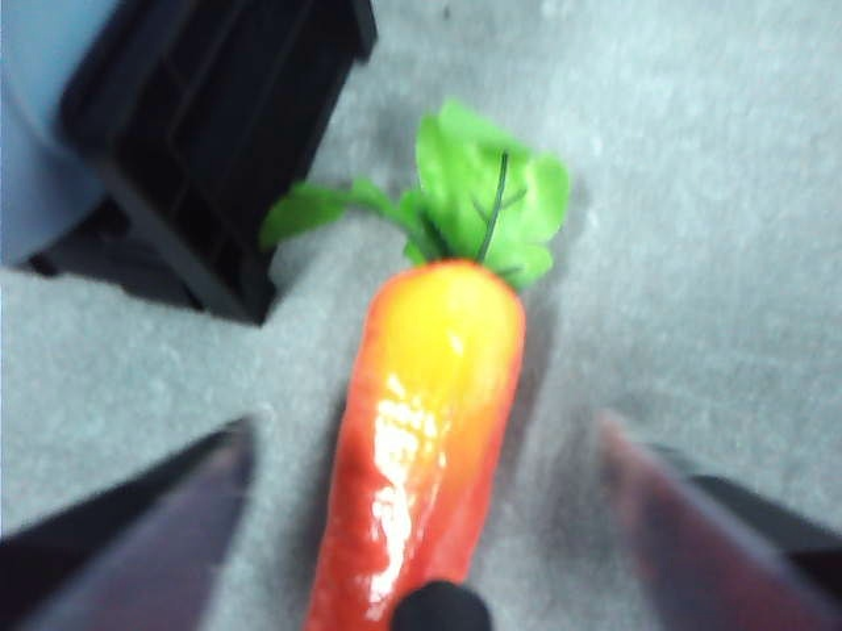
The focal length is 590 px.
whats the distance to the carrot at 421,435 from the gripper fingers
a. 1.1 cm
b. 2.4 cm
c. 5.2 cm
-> a
